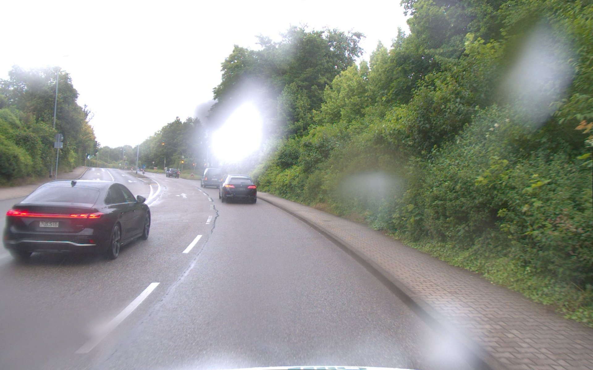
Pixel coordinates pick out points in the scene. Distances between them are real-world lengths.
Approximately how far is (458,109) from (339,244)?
3987mm

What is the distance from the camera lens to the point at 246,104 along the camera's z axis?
56.2 m

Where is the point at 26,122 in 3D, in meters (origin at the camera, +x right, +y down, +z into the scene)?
(-19.51, -4.01, 35.40)

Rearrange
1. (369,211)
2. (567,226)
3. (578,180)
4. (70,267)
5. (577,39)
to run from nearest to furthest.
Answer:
1. (567,226)
2. (578,180)
3. (577,39)
4. (70,267)
5. (369,211)

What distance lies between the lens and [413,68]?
77.9 feet

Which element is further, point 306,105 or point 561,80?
point 306,105

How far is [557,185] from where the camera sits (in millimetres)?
6953

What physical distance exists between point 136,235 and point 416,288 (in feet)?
22.9

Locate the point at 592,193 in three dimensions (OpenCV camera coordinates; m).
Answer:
(3.48, 0.13, 5.96)

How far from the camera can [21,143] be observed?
1359 inches

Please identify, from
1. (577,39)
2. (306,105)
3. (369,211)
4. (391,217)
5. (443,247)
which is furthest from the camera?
(306,105)

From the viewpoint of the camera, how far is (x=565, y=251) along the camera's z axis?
19.9 feet

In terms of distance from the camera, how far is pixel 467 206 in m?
8.88

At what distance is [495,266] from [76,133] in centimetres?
4427

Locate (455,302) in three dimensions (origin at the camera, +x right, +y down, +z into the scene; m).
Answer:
(1.85, 1.39, 6.00)

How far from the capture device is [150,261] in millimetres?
9300

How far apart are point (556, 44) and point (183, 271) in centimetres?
720

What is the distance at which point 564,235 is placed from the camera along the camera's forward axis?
20.2 feet

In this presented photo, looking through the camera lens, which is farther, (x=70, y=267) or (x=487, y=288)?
(x=70, y=267)

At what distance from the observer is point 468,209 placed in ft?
29.2

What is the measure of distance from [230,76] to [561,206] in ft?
186

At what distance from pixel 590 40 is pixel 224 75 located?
177 ft
